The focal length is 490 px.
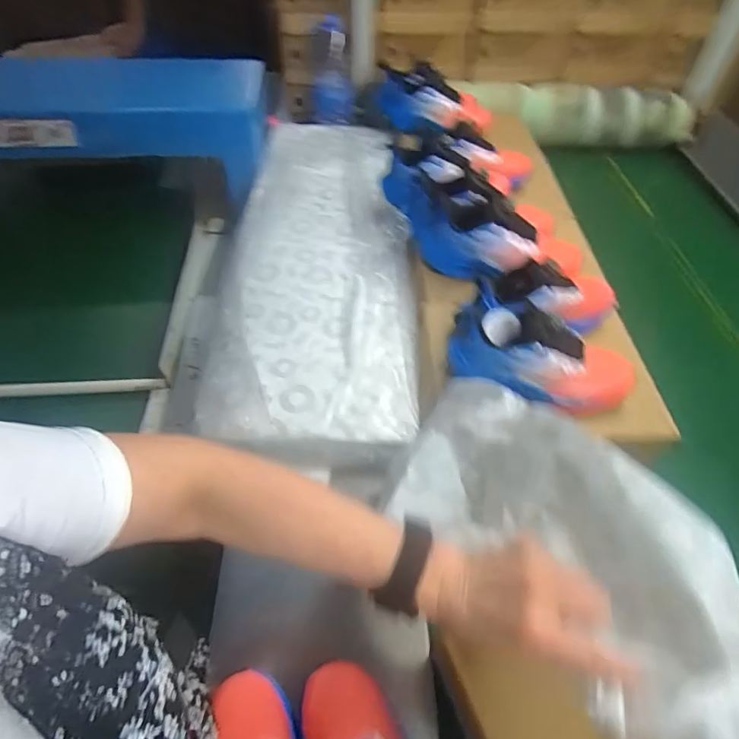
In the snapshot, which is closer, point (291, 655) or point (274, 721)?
point (274, 721)

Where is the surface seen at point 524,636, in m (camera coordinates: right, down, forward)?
(0.096, 0.165, 0.304)

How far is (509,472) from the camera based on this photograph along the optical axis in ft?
1.578

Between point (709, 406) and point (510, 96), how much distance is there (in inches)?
35.30

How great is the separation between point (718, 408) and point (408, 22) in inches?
44.59

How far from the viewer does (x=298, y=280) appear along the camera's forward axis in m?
0.824

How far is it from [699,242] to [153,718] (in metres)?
1.363

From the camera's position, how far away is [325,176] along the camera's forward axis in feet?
3.437

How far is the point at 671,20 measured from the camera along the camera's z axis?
47.89 inches

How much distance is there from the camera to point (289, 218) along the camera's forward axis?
93.4 centimetres

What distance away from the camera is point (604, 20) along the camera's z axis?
1.202 meters

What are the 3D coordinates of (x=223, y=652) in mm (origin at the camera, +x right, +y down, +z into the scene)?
(-215, 416, 723)

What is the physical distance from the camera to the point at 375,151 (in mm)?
1093

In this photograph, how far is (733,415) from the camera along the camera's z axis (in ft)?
3.258

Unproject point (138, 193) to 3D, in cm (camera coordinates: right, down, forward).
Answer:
(-52.4, -40.0, 112.0)

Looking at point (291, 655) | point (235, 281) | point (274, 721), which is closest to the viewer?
point (274, 721)

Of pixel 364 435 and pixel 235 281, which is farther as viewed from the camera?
pixel 235 281

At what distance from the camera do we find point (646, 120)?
1.227m

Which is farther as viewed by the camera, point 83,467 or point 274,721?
point 274,721

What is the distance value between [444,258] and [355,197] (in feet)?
1.050

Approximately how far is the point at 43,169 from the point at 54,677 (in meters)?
1.216

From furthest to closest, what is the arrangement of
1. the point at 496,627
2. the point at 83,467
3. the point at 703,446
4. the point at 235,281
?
the point at 703,446 > the point at 235,281 > the point at 496,627 > the point at 83,467

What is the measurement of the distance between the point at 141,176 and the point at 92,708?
114.7cm
